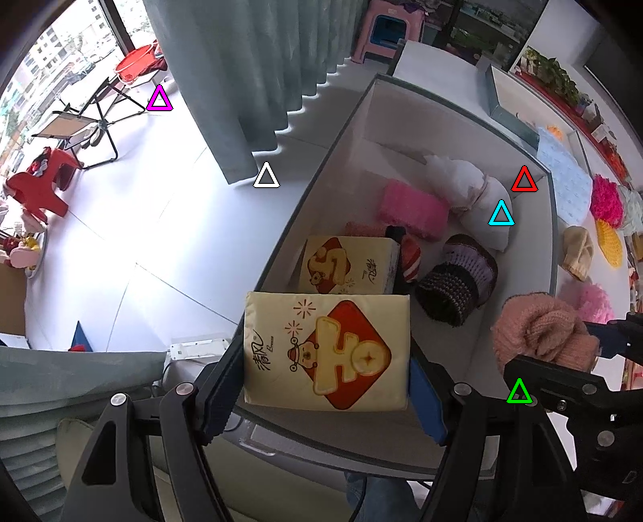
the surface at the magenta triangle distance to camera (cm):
102.6
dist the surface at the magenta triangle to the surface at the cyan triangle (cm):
184.8
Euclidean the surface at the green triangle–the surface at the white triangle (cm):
98.2
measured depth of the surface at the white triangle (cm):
89.5
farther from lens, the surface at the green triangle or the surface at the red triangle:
surface at the red triangle
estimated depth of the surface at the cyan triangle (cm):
19.5
